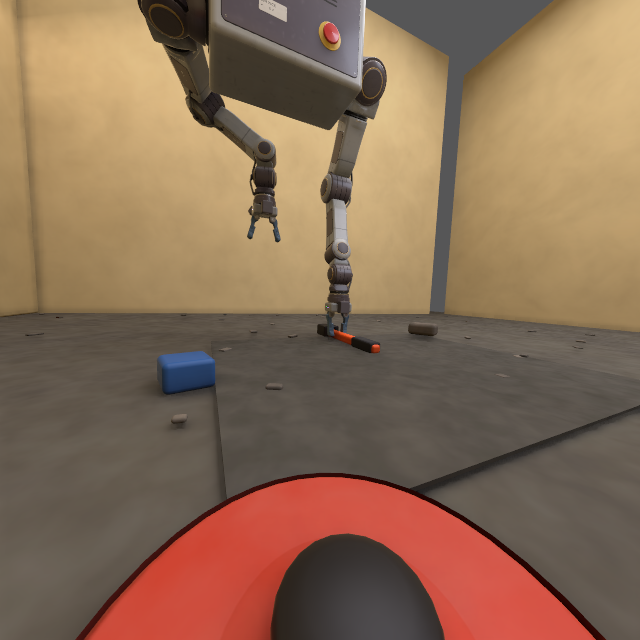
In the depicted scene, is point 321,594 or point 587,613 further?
point 587,613

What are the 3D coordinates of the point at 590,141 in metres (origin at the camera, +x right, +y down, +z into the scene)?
(1.714, -1.131, 1.612)

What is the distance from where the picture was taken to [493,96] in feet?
7.056

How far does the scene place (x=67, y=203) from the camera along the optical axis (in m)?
1.345

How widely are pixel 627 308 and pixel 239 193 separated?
244.9 centimetres

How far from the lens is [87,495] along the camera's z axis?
17.7 centimetres

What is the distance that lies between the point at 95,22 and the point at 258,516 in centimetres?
232.1

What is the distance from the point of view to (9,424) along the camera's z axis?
263mm

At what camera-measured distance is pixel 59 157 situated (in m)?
1.315

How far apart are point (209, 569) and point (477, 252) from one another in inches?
107.06

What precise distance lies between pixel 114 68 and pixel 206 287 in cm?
123.1

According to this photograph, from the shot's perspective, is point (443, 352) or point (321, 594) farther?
point (443, 352)

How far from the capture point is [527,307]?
1935 mm

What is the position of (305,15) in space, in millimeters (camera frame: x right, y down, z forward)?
(-27, -568, 474)

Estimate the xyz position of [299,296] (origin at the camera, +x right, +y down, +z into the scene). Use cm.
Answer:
(-15.5, -17.8, 192.4)

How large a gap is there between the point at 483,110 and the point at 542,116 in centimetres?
56.1

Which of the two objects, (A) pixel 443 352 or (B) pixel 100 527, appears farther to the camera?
(A) pixel 443 352

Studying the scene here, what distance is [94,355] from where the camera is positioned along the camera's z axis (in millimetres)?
542

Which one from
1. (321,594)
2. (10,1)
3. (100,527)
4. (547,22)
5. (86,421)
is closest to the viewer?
(321,594)

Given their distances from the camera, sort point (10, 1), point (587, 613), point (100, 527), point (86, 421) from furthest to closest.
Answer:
point (10, 1) → point (86, 421) → point (100, 527) → point (587, 613)

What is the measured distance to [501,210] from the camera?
2.099 metres

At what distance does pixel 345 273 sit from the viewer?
2.481 ft

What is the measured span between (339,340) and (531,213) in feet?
6.855
